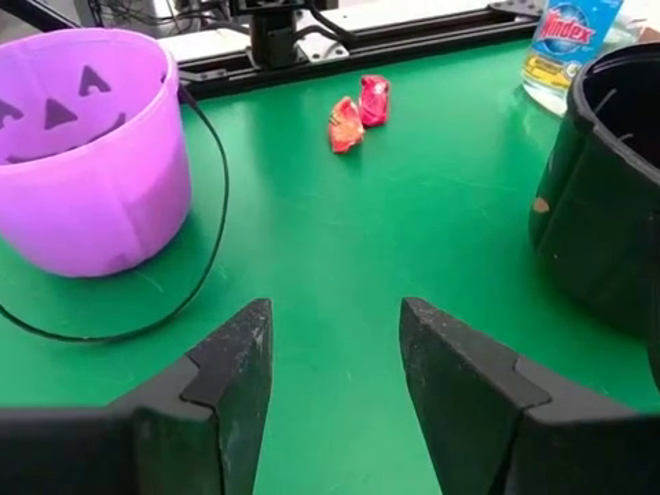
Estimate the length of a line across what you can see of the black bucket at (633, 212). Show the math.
Real span ≈ 19.3 cm
Opposite edges: (632, 47), (632, 332)
Span in pixels = 332 − 47 = 285 px
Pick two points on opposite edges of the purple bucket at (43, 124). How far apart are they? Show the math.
Real span ≈ 19.0 cm
Opposite edges: (33, 37), (59, 274)
Span in pixels = √((59 − 33)² + (274 − 37)²) = 238 px
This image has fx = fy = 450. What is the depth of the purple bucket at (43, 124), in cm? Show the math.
Distance = focal length × real span ÷ span in pixels = 450 × 19.0 ÷ 238 = 35.9 cm
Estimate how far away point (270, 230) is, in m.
0.389
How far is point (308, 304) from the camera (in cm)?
33.8
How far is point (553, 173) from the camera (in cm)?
29.3
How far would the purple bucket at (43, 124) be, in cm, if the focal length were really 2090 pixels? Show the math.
Distance = focal length × real span ÷ span in pixels = 2090 × 19.0 ÷ 238 = 166.8 cm
